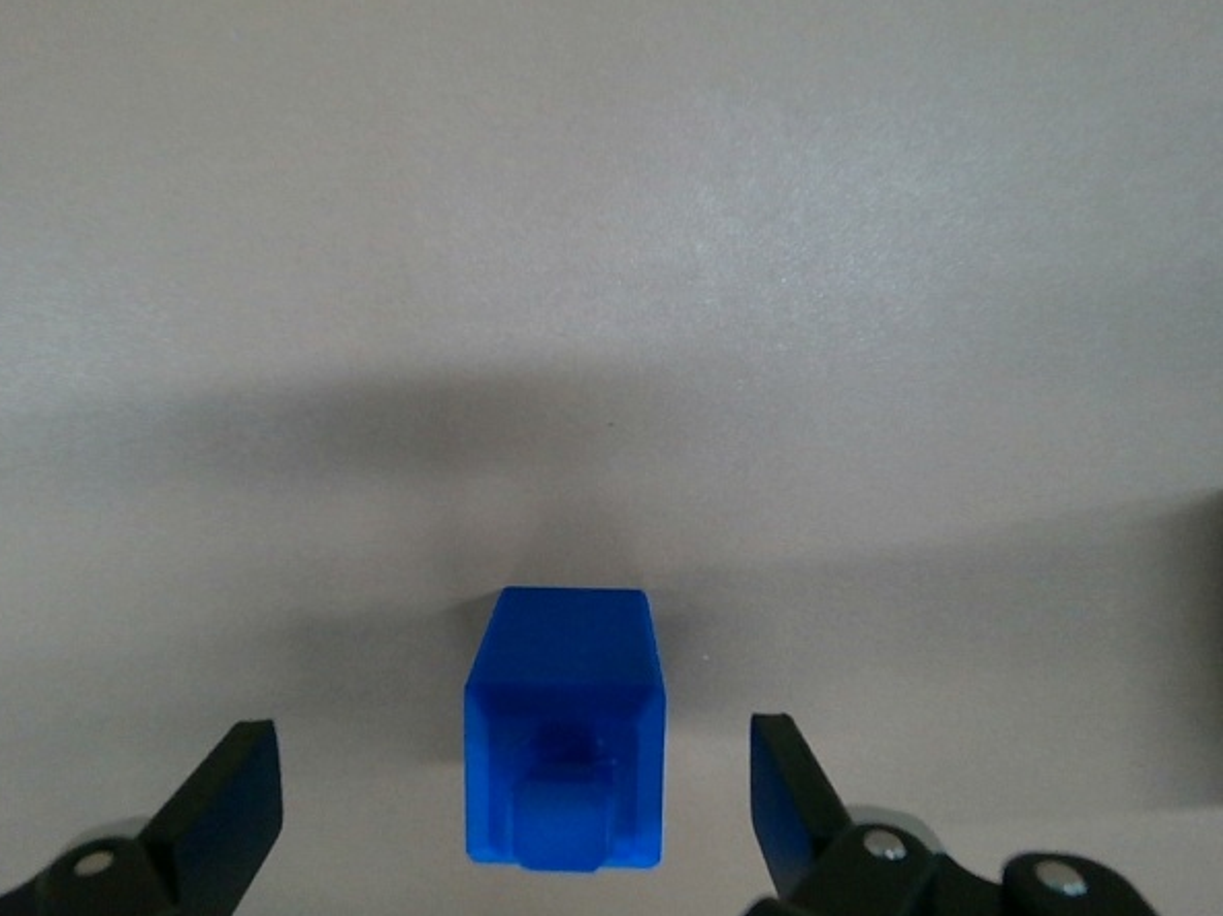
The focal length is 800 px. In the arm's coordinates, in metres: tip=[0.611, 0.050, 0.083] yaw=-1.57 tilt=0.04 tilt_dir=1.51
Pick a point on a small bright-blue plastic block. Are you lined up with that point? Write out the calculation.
Small bright-blue plastic block: pixel (566, 685)
Spot straight below the gripper: (539, 640)
Gap right in the image ≈ 0.007 m
Gap up in the image ≈ -0.005 m
Image right, in the arm's axes = (cos(yaw), sin(yaw)) = (cos(-1.57), sin(-1.57)) = (0.001, -1.000)
Image up, in the arm's axes = (-sin(yaw), cos(yaw)) = (1.000, 0.001)
Move = gap right × image right + gap up × image up = 0.007 × (0.001, -1.000) + (-0.005) × (1.000, 0.001) = (-0.005, -0.007) m
Target = tip + move = (0.611, 0.050) + (-0.005, -0.007) = (0.606, 0.043) m
Length of the move = √((-0.005)² + (-0.007)²) = 0.009 m
Lined up (within 0.02 m)? 0.009 < 0.02, so yes
